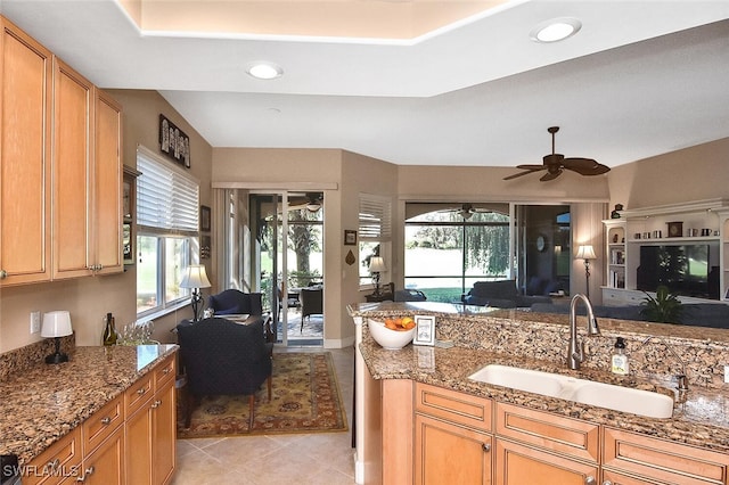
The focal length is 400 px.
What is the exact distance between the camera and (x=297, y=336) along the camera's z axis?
630 centimetres

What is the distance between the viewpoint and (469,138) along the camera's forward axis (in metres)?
5.28

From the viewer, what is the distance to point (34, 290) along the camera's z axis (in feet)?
6.60

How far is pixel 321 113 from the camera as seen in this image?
4273mm

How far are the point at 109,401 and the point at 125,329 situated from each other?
141cm

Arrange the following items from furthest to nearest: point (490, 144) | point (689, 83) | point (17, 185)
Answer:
point (490, 144) → point (689, 83) → point (17, 185)

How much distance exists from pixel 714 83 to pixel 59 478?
5.10m

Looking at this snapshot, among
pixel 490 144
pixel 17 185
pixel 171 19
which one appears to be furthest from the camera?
pixel 490 144

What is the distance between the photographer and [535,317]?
2223 mm

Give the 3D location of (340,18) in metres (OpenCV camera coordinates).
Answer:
(-0.12, -1.06, 1.91)

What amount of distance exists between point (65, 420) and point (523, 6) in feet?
7.49

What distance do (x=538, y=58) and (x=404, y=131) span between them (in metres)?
2.99

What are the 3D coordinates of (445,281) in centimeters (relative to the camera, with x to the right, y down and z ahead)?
(173, 84, 854)

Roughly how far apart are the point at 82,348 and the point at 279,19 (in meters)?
2.12

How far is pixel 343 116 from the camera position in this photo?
4.39m

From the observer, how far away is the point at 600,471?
1331mm

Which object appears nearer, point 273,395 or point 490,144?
point 273,395

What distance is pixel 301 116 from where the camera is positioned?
14.4ft

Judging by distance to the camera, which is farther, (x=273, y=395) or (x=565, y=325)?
(x=273, y=395)

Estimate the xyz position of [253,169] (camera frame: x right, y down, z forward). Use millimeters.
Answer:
(-1587, -1050, 5730)

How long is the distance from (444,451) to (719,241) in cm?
552

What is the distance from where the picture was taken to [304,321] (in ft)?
23.0

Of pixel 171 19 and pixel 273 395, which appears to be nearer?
pixel 171 19
